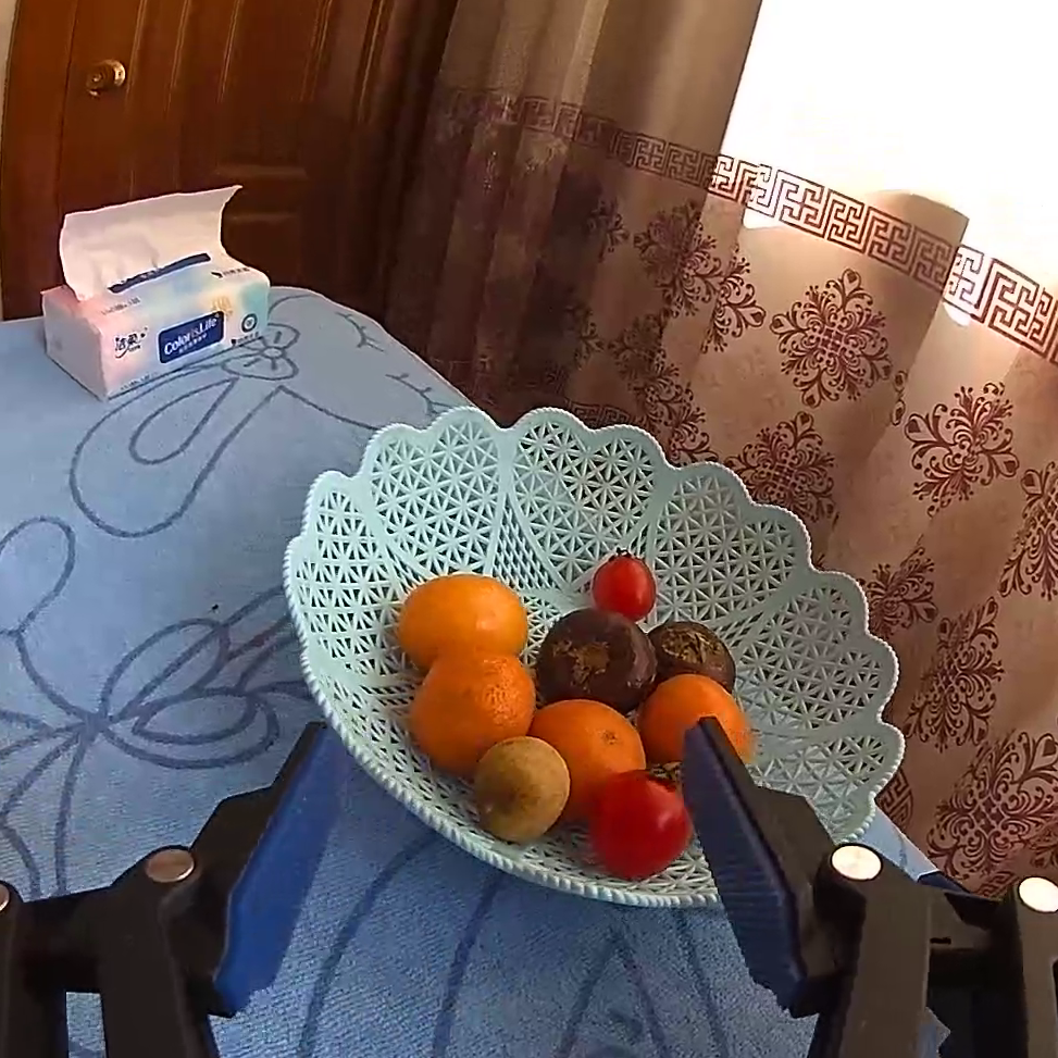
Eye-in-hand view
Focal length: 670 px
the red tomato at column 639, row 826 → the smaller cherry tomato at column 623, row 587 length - 0.12 metres
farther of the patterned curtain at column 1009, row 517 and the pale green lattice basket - the patterned curtain
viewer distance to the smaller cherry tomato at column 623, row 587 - 0.27 metres
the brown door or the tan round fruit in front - the tan round fruit
